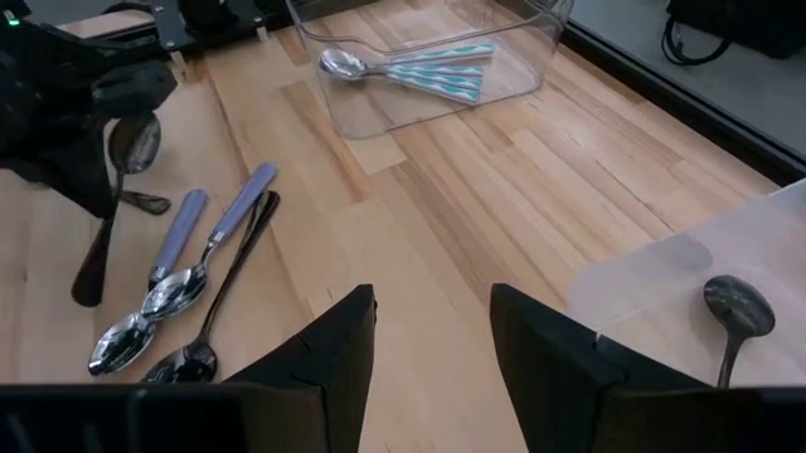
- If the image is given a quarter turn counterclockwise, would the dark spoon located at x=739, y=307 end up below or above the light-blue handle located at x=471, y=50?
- above
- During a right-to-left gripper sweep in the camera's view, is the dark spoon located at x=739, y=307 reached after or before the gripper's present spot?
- before
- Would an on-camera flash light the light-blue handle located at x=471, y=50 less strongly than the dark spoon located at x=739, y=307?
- yes
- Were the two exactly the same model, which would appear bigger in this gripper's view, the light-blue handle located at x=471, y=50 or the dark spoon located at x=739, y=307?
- the dark spoon
